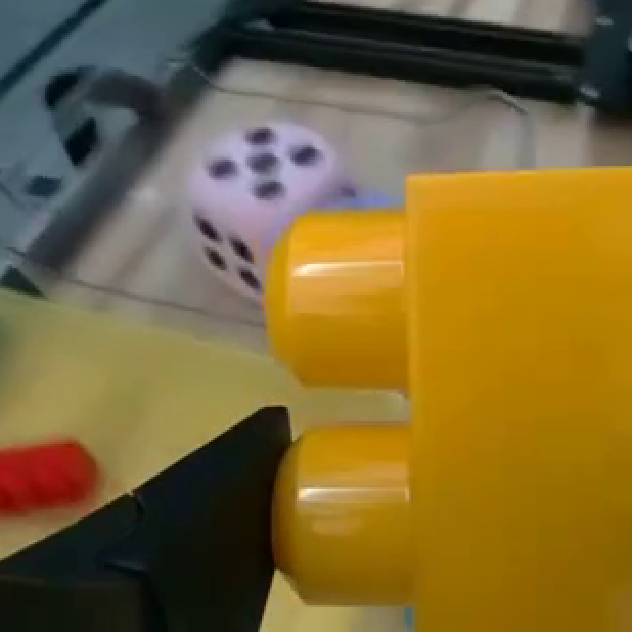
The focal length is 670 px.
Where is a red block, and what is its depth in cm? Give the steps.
Position in the image: (21, 481)
Edge pixels: (10, 451), (21, 512)
Apparent span = √((21 - 10)² + (512 - 451)²) = 62 px
Physical span ≈ 3.1 cm
Depth = focal length · physical span / apparent span = 670 · 3.1 / 62 = 33.5 cm
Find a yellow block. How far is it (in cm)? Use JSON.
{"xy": [557, 256], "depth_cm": 8.3}
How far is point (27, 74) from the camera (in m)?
1.977
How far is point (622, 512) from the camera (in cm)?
8.4
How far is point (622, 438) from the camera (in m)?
0.083
